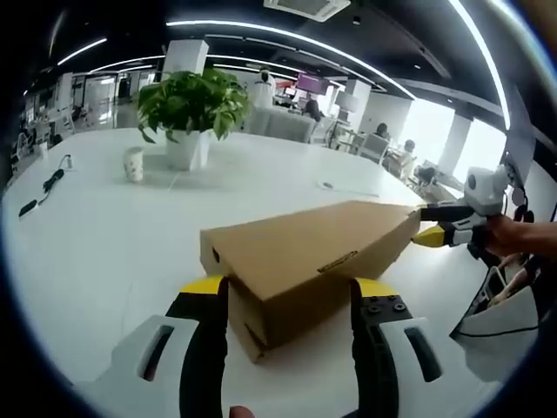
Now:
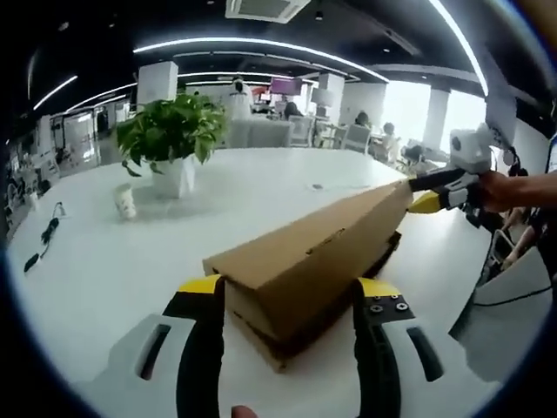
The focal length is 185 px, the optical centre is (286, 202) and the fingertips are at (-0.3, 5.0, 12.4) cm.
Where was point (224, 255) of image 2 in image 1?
[225, 233]
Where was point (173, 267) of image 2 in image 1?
[172, 236]
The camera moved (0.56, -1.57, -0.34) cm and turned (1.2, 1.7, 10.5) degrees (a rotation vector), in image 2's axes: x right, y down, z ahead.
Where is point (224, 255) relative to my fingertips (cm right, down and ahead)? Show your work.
Same point in image 1: (225, 233)
Lens distortion: too large to triangulate
Estimated depth ≈ 15.7 cm
Right of the camera ≈ -5.6 cm
Down from the camera ≈ 4.8 cm
From the fingertips = (right, down, depth) - fingertips = (-5.6, 4.8, 15.7) - (-0.3, 5.0, 12.4) = (-5.3, -0.2, 3.3) cm
Between the fingers? no
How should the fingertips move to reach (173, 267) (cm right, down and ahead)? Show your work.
Same point in image 1: (172, 236)
Lens distortion: too large to triangulate
Estimated depth ≈ 28.0 cm
Right of the camera ≈ -20.9 cm
Down from the camera ≈ 12.2 cm
From the fingertips = (right, down, depth) - fingertips = (-20.9, 12.2, 28.0) - (-0.3, 5.0, 12.4) = (-20.6, 7.2, 15.6) cm
Between the fingers? no
